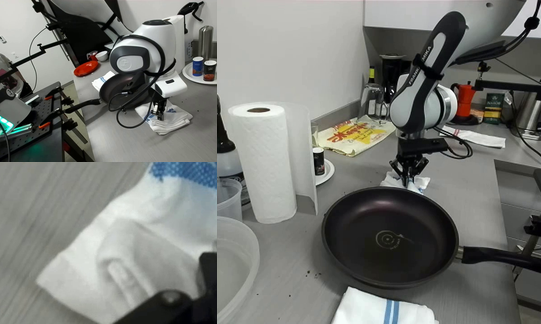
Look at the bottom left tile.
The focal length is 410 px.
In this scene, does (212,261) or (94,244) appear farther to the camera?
(94,244)

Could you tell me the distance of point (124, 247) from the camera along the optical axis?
0.171 meters

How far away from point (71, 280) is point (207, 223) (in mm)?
67

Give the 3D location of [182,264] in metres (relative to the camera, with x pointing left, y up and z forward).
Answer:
(-0.031, -0.009, 0.169)

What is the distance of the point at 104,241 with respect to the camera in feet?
0.585

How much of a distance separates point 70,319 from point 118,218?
63mm

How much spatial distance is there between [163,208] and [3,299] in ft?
0.316

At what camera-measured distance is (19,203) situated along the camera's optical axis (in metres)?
0.193

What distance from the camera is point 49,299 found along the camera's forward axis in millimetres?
208

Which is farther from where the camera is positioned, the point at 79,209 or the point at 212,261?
the point at 79,209

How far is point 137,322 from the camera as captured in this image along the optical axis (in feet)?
0.367

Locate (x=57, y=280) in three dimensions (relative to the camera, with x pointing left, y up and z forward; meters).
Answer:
(0.023, -0.017, 0.194)

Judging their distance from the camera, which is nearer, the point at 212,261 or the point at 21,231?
the point at 212,261

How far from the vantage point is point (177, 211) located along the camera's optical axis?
0.166 m

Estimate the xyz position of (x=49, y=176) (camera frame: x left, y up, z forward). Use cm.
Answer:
(2.6, 3.0, 18.6)

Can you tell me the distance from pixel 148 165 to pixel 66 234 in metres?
0.050

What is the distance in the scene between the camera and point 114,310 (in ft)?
0.606

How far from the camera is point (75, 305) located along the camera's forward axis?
192 mm

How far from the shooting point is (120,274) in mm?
175

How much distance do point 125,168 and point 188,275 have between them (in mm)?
53

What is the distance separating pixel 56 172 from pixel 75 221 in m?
0.024
